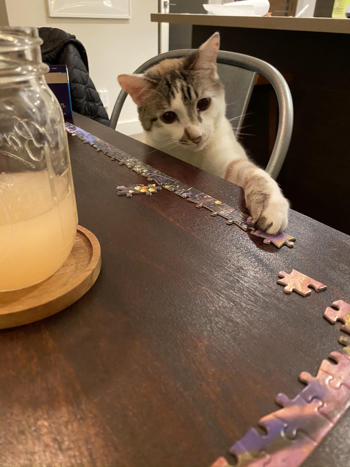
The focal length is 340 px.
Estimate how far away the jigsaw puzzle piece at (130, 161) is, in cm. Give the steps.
Edge pixels: (121, 158), (140, 168)
Actual size: about 2.6 cm
Size in pixels = sqrt((140 - 121)^2 + (168 - 158)^2) = 21 px
Distance = focal length * actual size / size in pixels = 340 * 2.6 / 21 = 42.1 cm
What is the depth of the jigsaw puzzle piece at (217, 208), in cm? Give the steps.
Edge pixels: (199, 199), (230, 215)
Actual size: about 3.4 cm
Size in pixels = sqrt((230 - 199)^2 + (215 - 199)^2) = 35 px
Distance = focal length * actual size / size in pixels = 340 * 3.4 / 35 = 33.0 cm
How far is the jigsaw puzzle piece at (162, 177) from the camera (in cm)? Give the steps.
Edge pixels: (146, 171), (174, 183)
Actual size: about 3.6 cm
Size in pixels = sqrt((174 - 146)^2 + (183 - 171)^2) = 30 px
Distance = focal length * actual size / size in pixels = 340 * 3.6 / 30 = 40.8 cm
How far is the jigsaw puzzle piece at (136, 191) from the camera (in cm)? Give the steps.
Edge pixels: (116, 192), (161, 188)
Actual size: about 4.9 cm
Size in pixels = sqrt((161 - 116)^2 + (192 - 188)^2) = 45 px
Distance = focal length * actual size / size in pixels = 340 * 4.9 / 45 = 37.0 cm
